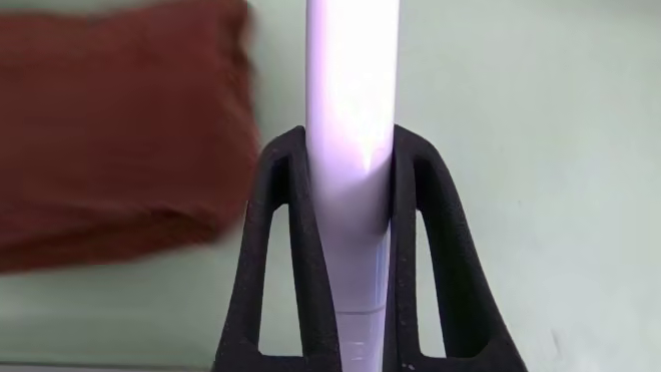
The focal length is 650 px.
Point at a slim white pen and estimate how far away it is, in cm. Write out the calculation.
Pixel: (344, 200)
Edges: (308, 135), (393, 137)
Apparent size = sqrt((393 - 308)^2 + (137 - 135)^2) = 85 px
True size: about 1.5 cm
Depth = focal length * true size / apparent size = 650 * 1.5 / 85 = 11.5 cm
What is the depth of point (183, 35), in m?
0.175
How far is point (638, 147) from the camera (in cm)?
22.2
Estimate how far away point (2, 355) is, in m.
0.232
